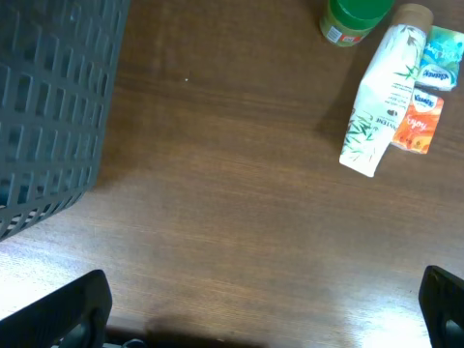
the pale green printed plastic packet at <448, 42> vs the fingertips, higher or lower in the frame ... higher
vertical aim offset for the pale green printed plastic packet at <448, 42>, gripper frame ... up 50 mm
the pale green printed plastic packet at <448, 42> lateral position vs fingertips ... right 225 mm
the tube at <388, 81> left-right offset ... right 145 mm
